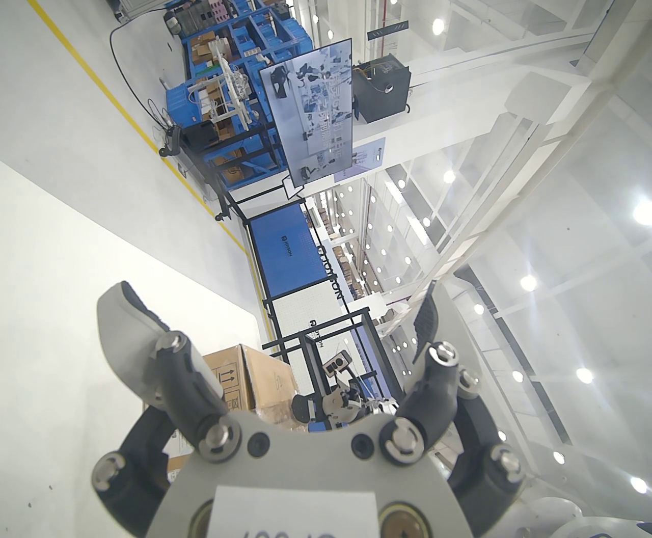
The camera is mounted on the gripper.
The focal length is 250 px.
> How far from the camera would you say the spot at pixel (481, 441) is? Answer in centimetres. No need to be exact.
7
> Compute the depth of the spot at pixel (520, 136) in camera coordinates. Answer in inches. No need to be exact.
153
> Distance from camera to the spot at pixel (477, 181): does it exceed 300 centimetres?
Yes
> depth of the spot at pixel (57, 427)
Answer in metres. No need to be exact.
0.22
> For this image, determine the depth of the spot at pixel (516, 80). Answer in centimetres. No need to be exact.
332
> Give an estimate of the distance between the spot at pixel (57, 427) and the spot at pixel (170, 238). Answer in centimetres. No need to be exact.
180
